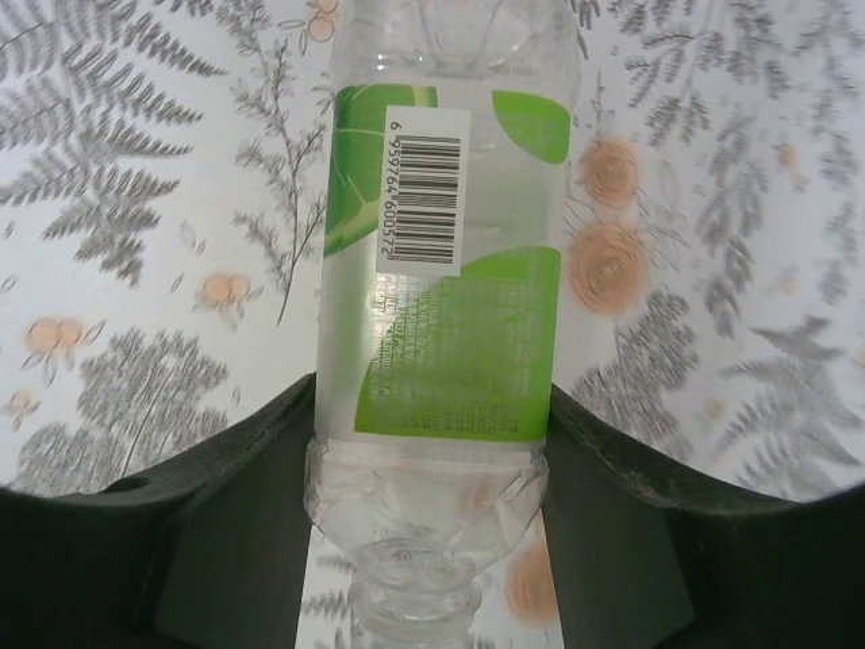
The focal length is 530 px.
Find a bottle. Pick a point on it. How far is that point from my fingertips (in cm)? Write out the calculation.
Where the fingertips would meet: at (428, 391), depth: about 14.9 cm
Bottle: at (457, 88), depth: about 10.7 cm
Forward = object depth - fingertip depth = 10.7 - 14.9 = -4.2 cm
Right of the fingertips: about 0.6 cm
Down from the fingertips: about -6.6 cm
Total distance = sqrt(forward^2 + right^2 + down^2) = sqrt((-4.2)^2 + 0.6^2 + (-6.6)^2) = 7.8 cm
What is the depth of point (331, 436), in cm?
10.9
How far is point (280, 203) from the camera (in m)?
0.202
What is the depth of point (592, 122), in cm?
23.1
